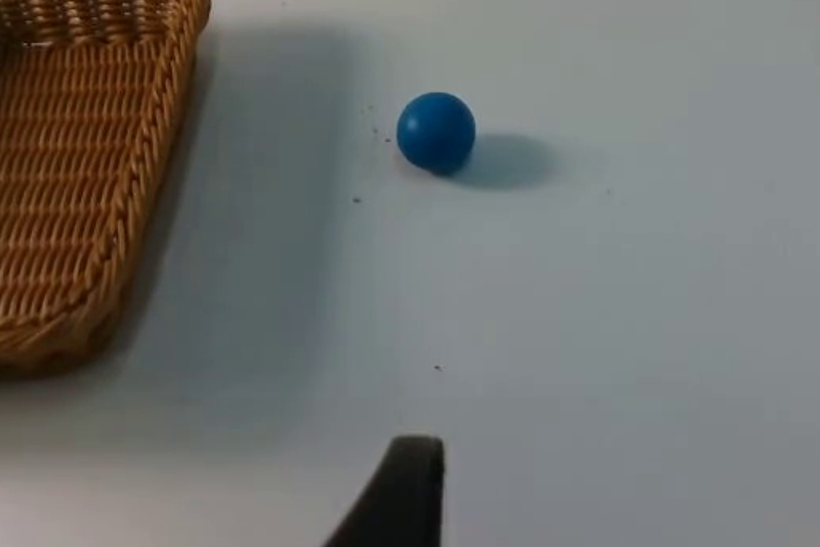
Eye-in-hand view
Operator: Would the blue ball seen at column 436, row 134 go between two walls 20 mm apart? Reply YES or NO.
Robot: NO.
